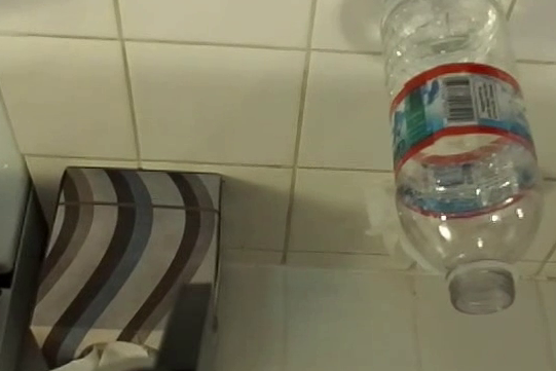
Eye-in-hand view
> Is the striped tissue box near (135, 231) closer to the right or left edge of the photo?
left
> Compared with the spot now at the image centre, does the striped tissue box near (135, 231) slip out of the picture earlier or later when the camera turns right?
earlier
